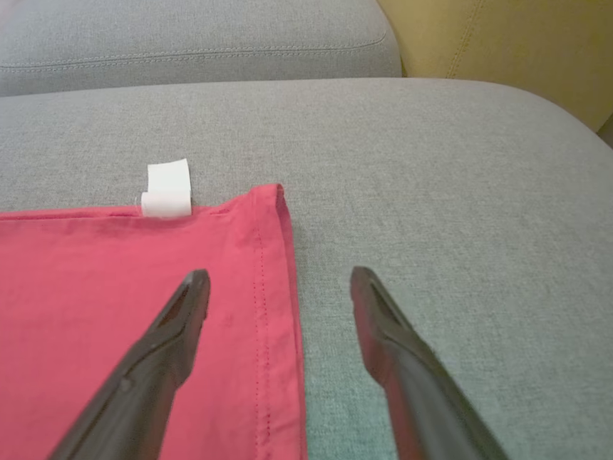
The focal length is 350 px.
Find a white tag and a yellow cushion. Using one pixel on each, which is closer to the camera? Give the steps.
White tag: pixel (167, 187), depth ~ 20.8 cm
Yellow cushion: pixel (530, 23), depth ~ 37.0 cm
Depths: 20.8 < 37.0
Closer to the camera: white tag
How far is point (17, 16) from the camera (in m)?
0.445
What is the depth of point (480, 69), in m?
0.417
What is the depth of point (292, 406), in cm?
13.8
